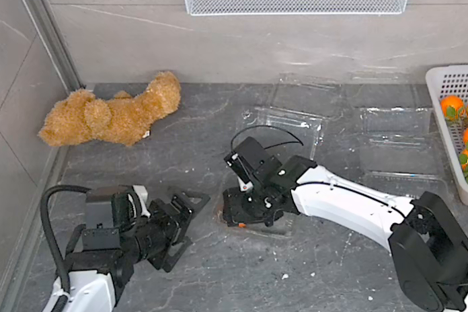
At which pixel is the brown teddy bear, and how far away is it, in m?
(84, 115), 0.988 m
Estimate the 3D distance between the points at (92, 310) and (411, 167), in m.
0.733
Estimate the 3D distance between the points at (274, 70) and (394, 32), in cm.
30.4
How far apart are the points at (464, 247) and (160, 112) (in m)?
0.665
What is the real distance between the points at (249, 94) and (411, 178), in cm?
44.9
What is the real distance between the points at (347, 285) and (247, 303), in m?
0.187
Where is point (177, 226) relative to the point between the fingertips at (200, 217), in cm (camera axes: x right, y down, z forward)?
-1.5, -0.7, -11.1
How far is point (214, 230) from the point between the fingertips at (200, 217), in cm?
12.4
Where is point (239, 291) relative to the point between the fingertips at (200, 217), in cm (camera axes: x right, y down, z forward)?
6.4, 14.4, 4.2
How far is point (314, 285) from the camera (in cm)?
90.7
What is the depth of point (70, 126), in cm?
103.8
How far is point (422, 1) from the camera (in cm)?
107.7
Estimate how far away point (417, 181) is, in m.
1.012
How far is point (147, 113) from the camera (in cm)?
103.0
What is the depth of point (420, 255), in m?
0.594
